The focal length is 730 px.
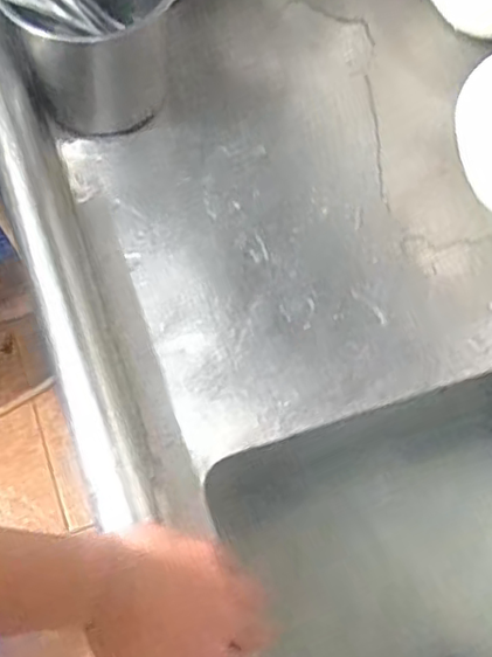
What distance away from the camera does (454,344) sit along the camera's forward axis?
0.609 m

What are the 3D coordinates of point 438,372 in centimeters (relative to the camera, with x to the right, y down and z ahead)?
(15.3, 3.6, 59.7)

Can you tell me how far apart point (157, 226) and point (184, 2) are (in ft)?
0.782

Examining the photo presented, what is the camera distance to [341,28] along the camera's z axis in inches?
28.54

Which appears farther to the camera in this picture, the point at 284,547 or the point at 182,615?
the point at 284,547

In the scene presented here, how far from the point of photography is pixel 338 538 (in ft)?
2.621

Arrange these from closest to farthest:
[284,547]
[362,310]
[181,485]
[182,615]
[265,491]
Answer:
[182,615]
[181,485]
[362,310]
[265,491]
[284,547]

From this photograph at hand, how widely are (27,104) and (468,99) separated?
1.218 feet

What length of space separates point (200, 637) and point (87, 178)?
0.403 metres

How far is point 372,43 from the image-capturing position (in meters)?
0.721

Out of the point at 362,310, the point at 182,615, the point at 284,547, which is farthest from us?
the point at 284,547

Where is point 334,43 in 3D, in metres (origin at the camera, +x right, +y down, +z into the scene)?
(0.082, -0.267, 0.719)

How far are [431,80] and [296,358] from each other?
0.309 meters

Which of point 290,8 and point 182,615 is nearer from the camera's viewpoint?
point 182,615

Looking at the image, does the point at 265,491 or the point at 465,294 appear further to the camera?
the point at 265,491

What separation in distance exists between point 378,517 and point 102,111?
19.69 inches

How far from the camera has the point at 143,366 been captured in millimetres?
577

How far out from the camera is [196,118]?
26.61 inches

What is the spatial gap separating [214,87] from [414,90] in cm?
18.5

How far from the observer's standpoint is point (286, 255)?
630mm

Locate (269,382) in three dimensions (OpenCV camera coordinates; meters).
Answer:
(0.018, 0.044, 0.586)

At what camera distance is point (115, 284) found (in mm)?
602

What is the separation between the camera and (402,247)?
25.36 inches
